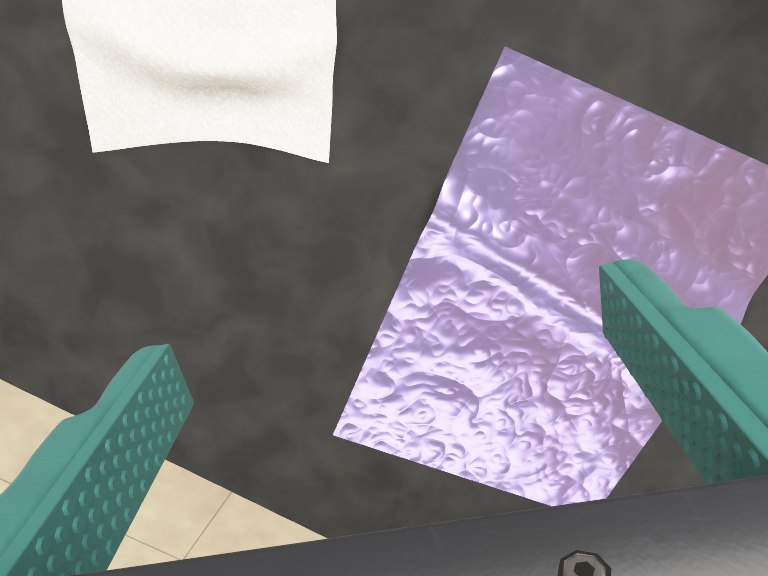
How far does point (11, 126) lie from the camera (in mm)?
381

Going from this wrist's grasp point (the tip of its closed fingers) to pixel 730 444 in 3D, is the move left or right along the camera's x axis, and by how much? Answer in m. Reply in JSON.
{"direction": "right", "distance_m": 0.052}

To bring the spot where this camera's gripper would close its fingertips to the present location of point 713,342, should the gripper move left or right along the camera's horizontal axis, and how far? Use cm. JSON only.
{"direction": "right", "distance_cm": 5.8}

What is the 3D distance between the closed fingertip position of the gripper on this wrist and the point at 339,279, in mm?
271

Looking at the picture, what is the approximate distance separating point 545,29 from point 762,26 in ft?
0.424

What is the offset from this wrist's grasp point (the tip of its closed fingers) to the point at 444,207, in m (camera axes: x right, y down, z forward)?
(0.040, -0.067, 0.237)

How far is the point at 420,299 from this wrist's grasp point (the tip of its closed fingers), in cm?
27.5

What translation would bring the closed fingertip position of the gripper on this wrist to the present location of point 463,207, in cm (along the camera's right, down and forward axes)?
(5.3, -6.7, 23.9)

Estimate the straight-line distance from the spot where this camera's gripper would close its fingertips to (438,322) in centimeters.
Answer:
28.4

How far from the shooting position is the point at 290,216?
1.319 ft

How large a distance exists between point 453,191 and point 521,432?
0.210 m

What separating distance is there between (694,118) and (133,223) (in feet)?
1.246

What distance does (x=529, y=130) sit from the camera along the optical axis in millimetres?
375

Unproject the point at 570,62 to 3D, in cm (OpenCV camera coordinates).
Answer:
(11.5, -13.9, 35.9)

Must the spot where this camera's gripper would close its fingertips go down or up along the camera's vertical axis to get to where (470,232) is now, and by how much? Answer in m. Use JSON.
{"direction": "up", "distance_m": 0.051}

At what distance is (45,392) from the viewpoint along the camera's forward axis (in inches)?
18.34

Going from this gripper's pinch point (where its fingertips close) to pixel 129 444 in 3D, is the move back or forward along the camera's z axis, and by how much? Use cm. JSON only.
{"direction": "back", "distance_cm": 2.5}

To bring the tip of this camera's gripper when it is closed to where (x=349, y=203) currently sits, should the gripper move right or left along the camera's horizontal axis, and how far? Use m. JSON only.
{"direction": "left", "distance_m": 0.024}

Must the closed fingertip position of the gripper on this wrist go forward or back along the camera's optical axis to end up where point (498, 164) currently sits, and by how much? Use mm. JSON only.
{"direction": "forward", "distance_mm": 231}

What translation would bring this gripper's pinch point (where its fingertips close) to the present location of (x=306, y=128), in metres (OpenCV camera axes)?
(-0.050, -0.117, 0.225)
